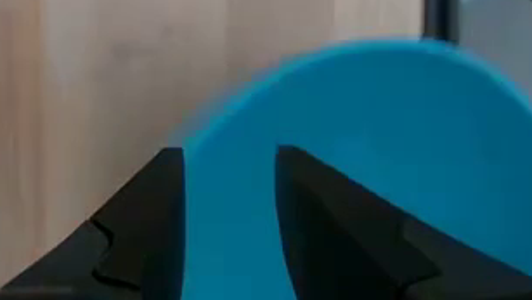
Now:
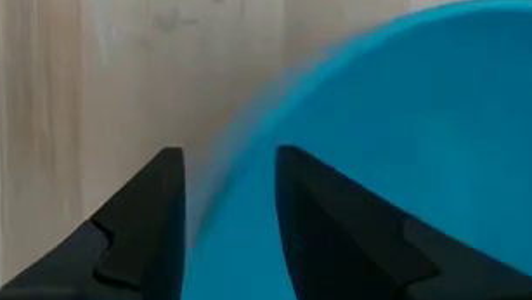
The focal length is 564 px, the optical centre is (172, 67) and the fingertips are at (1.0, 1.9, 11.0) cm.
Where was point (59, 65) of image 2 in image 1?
[23, 94]
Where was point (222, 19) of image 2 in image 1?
[170, 51]
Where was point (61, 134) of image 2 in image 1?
[24, 158]
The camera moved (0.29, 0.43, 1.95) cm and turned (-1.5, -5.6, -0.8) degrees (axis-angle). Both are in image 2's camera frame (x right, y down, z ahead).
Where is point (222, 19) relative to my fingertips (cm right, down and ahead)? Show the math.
In image 1: (170, 51)
Lens distortion: small
Corrected for the turn = (170, 51) rotated by (1.5, 5.6, 0.8) degrees = (226, 36)
Disparity in y = 36 − 19 = 17 px
Pixels from centre = 36 − 67 = -31 px
Depth = (focal length × move down − pixels from centre × move ahead) / disparity = (564 × 0.43 − (-31) × 1.95) / 17 = (242.52 − (-60.45)) / 17 = 302.97 / 17 = 17.8 cm
Right of the camera = (x − centre x) × depth / focal length = (222 − 172) × 17.8 / 564 = 1.6 cm
Down from the camera = (y − centre y) × depth / focal length = (19 − 67) × 17.8 / 564 = -1.5 cm
From the fingertips = (right, down, depth) − fingertips = (1.6, -1.5, 17.8) − (1.0, 1.9, 11.0) = (0.6, -3.4, 6.8) cm
Between the fingers? no
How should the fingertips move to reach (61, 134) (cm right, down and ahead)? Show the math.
In image 1: (24, 158)
Lens distortion: small
Corrected for the turn = (24, 158) rotated by (1.5, 5.6, 0.8) degrees = (81, 140)
Disparity in x = 81 − 61 = 20 px
Pixels from centre = 81 − 172 = -91 px
Depth = (focal length × move right − pixels from centre × move ahead) / disparity = (564 × 0.29 − (-91) × 1.95) / 20 = (163.56 − (-177.45)) / 20 = 341.01 / 20 = 17.1 cm
Right of the camera = (x − centre x) × depth / focal length = (61 − 172) × 17.1 / 564 = -3.4 cm
Down from the camera = (y − centre y) × depth / focal length = (134 − 67) × 17.1 / 564 = 2.0 cm
From the fingertips = (right, down, depth) − fingertips = (-3.4, 2.0, 17.1) − (1.0, 1.9, 11.0) = (-4.4, 0.1, 6.1) cm
Between the fingers? no
